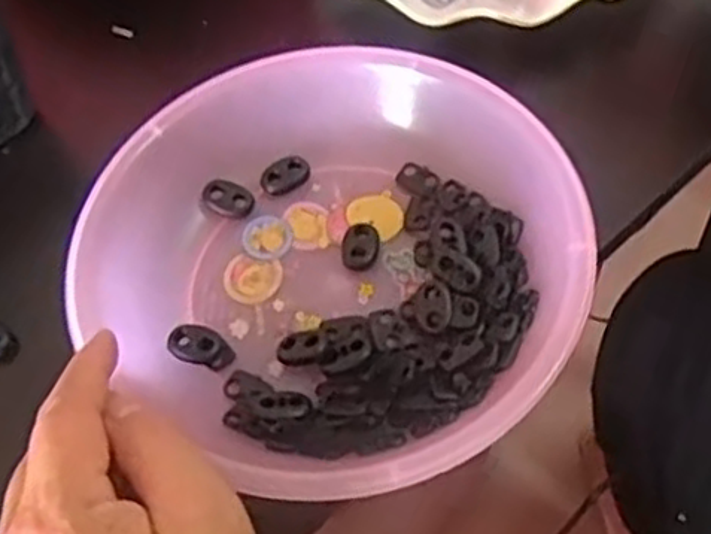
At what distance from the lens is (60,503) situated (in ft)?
0.911

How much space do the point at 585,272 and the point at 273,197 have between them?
0.141 m

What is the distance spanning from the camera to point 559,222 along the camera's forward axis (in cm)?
36.5

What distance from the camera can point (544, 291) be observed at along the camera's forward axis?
360 mm

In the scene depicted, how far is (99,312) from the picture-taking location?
1.190 feet

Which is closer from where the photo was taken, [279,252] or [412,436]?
[412,436]

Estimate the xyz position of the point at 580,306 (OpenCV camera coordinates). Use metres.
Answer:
(0.080, 0.014, 0.340)

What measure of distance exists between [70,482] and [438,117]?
0.691ft

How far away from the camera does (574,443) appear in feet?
3.475

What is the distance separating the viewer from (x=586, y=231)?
1.156ft

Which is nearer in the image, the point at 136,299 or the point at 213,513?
the point at 213,513

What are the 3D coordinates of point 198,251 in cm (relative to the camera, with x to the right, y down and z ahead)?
(-6.6, -0.7, 40.6)

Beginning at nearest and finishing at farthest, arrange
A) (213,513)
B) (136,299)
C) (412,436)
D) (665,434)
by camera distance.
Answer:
(213,513), (412,436), (136,299), (665,434)

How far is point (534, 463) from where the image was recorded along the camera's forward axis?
1046 millimetres

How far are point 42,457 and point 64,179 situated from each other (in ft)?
0.698

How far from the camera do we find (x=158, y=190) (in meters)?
0.401

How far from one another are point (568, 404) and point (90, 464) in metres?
0.847

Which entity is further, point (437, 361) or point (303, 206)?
point (303, 206)

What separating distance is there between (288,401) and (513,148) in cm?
13.5

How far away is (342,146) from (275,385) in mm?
113

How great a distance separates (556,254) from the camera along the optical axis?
0.361 metres

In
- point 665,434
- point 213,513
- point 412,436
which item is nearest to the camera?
point 213,513

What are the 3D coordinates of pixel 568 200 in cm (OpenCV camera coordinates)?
(8.1, -2.5, 36.4)
